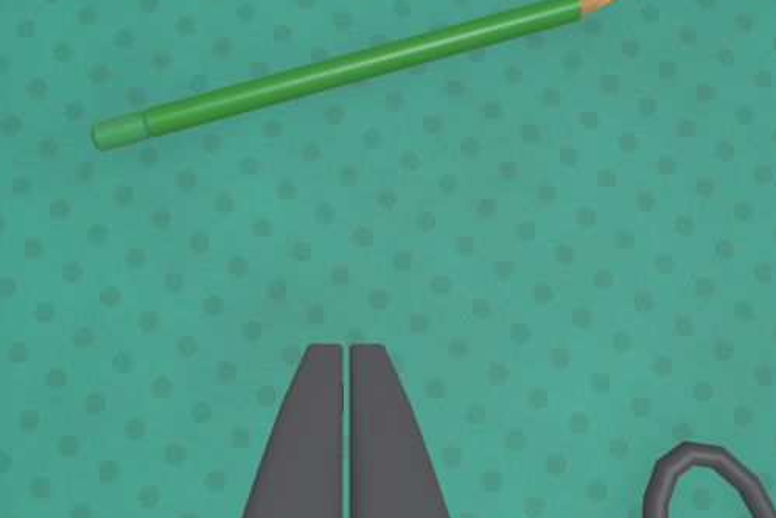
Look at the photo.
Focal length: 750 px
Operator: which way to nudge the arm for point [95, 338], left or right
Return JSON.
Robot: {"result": "left"}
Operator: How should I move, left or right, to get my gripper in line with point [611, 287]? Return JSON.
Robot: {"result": "right"}
